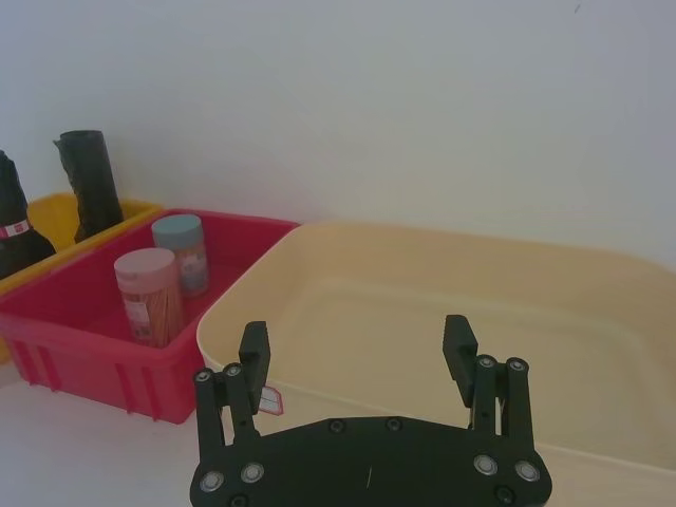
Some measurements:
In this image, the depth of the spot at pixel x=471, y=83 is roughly 0.363 metres.
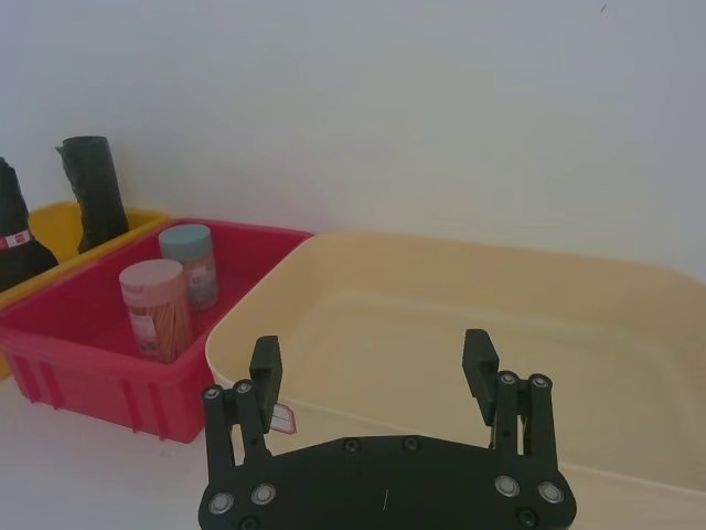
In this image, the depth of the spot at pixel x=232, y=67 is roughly 0.424 metres.
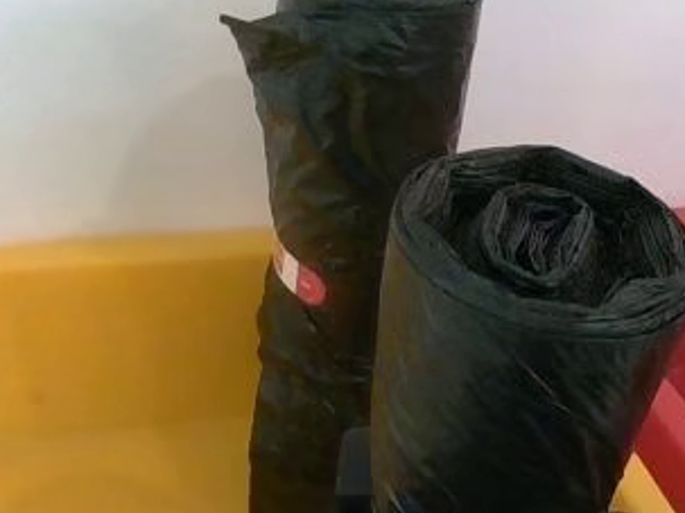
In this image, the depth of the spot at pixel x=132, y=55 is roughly 0.260 metres.
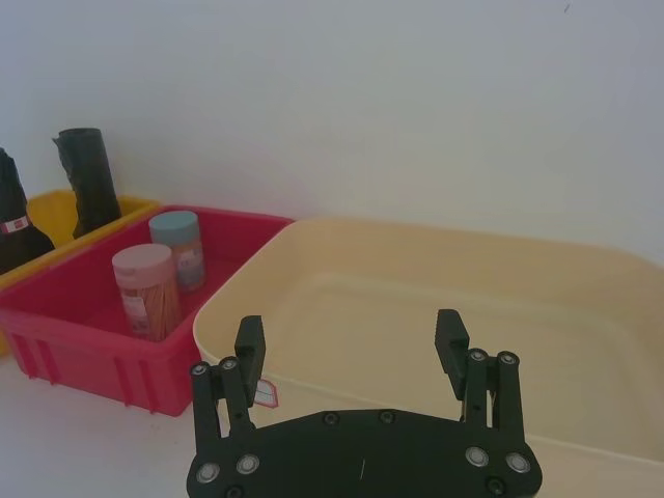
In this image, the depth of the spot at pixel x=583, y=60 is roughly 0.332 metres.
